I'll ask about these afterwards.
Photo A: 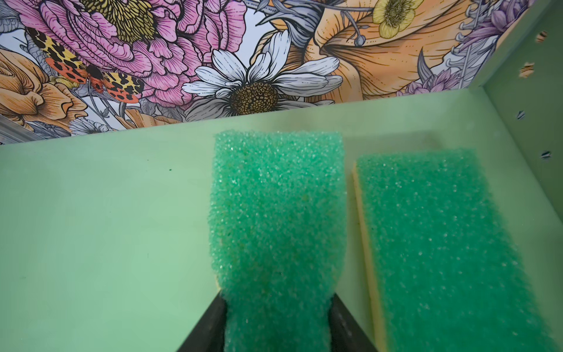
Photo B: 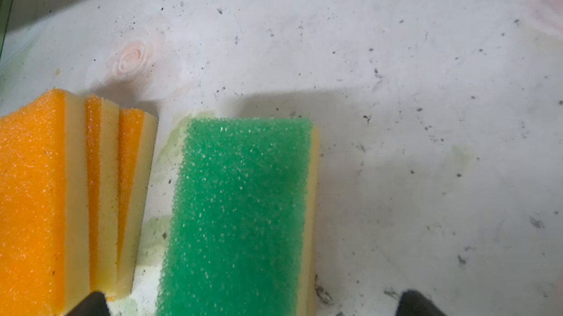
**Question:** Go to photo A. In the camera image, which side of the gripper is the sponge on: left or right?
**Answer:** right

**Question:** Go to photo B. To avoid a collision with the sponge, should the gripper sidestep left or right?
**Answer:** right

